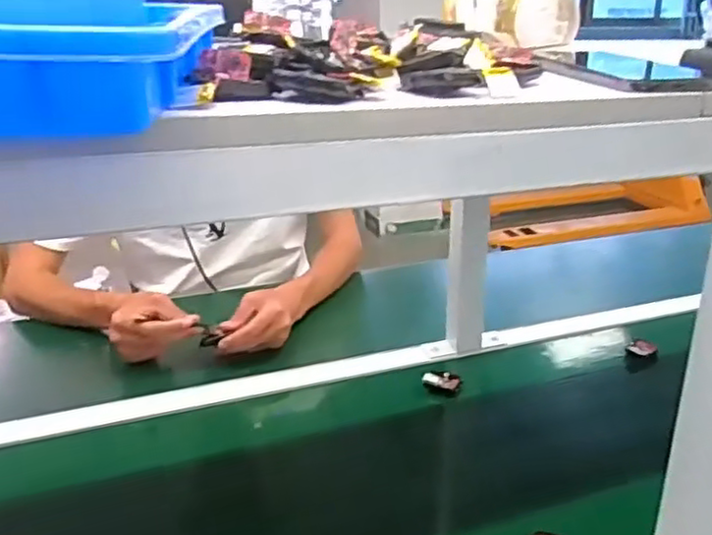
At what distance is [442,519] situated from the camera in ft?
3.58

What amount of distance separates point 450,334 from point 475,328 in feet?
0.12

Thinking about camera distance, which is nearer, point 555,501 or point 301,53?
point 301,53

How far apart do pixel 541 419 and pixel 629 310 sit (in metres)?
0.26

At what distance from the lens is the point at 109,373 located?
0.96 m

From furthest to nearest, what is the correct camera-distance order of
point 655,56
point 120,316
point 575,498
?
point 575,498 > point 120,316 > point 655,56

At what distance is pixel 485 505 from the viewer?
41.77 inches

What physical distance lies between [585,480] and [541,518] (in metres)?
0.10

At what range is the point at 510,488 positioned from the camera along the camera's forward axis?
3.409 ft

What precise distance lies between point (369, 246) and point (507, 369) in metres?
2.02

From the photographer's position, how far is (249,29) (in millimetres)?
447

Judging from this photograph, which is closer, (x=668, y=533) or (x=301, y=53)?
(x=301, y=53)

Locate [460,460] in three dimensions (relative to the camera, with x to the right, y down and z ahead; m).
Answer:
(0.168, 0.304, 1.070)

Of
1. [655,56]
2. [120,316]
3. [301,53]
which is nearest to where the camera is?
[301,53]

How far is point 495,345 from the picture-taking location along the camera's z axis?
3.083 feet

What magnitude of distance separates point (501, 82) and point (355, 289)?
756 mm

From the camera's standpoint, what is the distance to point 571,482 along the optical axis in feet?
3.23

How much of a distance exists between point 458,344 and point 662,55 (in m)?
0.48

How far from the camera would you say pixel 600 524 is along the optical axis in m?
0.96

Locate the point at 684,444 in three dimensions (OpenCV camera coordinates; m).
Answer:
(0.268, 0.143, 0.532)

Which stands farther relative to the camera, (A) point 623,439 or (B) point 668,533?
(A) point 623,439

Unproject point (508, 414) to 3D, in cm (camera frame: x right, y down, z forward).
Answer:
(23.3, 22.2, 101.6)

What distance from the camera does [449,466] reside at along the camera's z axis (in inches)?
42.44
